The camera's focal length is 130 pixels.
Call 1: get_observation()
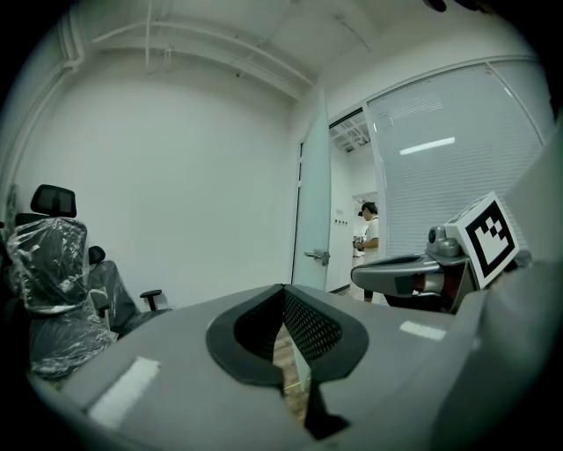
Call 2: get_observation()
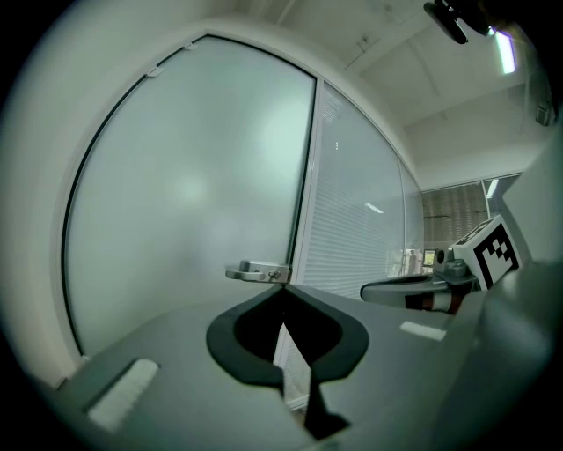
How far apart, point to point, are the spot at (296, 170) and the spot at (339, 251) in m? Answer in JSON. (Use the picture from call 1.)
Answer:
{"answer_m": 1.77}
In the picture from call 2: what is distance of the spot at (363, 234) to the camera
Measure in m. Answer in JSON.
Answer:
{"answer_m": 0.66}
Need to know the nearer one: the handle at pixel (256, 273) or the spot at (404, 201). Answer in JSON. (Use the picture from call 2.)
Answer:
{"answer": "handle at pixel (256, 273)"}
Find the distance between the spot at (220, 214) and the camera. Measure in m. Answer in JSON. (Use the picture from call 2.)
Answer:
{"answer_m": 0.38}
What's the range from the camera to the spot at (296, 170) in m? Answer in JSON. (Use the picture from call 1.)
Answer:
{"answer_m": 1.48}
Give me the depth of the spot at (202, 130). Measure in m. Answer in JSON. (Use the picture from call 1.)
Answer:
{"answer_m": 1.04}
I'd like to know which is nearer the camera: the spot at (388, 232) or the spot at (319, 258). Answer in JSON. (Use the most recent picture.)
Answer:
{"answer": "spot at (319, 258)"}
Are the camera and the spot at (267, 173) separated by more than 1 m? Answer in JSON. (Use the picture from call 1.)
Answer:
{"answer": true}
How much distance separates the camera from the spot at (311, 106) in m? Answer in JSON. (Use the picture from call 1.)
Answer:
{"answer_m": 1.34}
